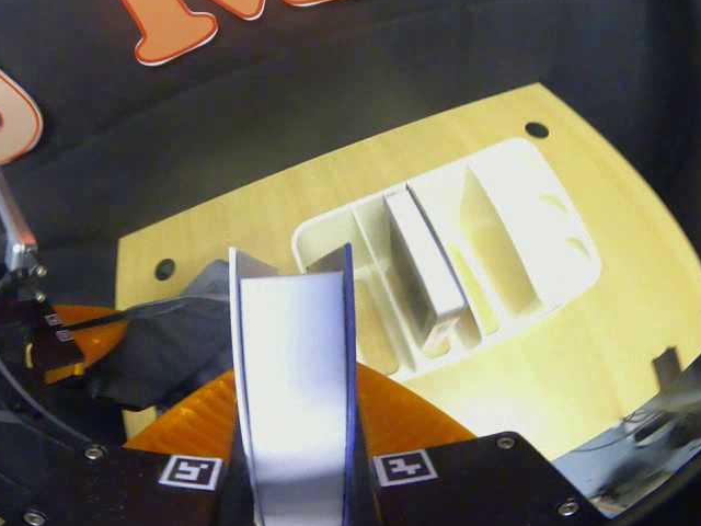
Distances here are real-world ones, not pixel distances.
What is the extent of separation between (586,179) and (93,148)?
0.928 metres

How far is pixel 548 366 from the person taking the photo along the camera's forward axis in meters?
0.444

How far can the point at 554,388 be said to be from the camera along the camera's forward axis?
1.399ft

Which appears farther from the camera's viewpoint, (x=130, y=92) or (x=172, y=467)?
(x=130, y=92)

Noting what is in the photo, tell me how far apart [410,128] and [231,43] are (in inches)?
17.09

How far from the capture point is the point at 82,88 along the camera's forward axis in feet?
1.115

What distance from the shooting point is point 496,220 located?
423 mm

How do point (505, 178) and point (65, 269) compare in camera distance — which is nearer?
point (505, 178)

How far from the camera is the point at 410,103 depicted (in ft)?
2.041

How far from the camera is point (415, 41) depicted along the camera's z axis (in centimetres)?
46.7

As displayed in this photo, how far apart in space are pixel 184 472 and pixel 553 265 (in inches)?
17.17

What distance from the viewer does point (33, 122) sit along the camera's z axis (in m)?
0.344

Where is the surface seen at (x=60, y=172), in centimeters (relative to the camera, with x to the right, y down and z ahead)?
(-54.8, -18.3, 48.0)

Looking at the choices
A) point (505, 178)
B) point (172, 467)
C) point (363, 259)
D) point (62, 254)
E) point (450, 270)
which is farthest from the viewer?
point (62, 254)

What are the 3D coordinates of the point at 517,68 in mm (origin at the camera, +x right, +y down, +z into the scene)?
(386, -446, 584)

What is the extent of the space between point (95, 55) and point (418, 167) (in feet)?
1.965

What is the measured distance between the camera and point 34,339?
7.98 inches

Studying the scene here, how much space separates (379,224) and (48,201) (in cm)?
68.2

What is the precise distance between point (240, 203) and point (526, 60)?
72.7cm

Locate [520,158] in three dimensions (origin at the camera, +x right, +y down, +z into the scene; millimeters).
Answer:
(235, -147, 413)

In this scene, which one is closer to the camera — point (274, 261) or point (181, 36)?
point (181, 36)

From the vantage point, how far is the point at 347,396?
10.1 cm

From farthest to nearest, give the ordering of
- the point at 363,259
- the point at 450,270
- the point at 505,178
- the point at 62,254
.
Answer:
1. the point at 62,254
2. the point at 363,259
3. the point at 505,178
4. the point at 450,270
